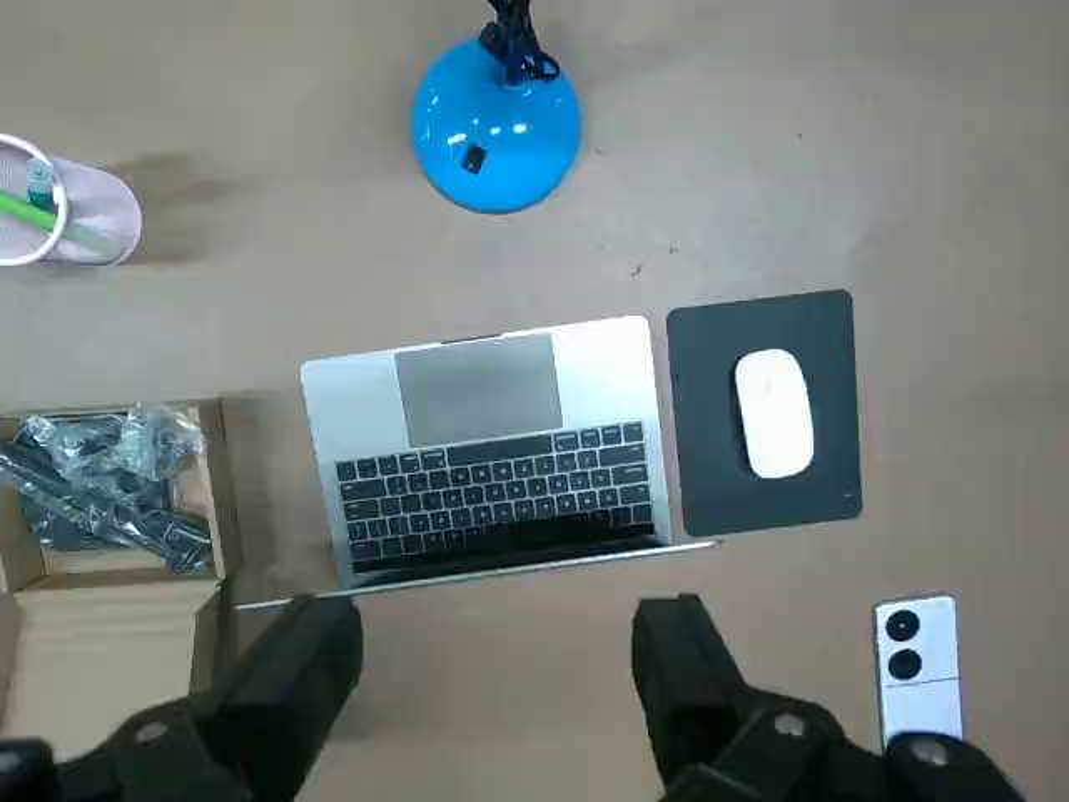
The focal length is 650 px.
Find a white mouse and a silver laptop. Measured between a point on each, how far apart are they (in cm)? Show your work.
White mouse: pixel (772, 413), depth ~ 55.0 cm
Silver laptop: pixel (486, 453), depth ~ 57.4 cm
Gap in the image plane ~ 24.8 cm
Depth gap = 57.4 - 55.0 = 2.4 cm
Straight-line distance = sqrt(gap in the image plane**2 + depth gap**2) = sqrt(24.8**2 + 2.4**2) = 24.9 cm
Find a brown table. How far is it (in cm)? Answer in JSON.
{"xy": [936, 167], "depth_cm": 54.4}
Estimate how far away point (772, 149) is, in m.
0.542
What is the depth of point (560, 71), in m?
0.491
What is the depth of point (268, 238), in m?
0.552
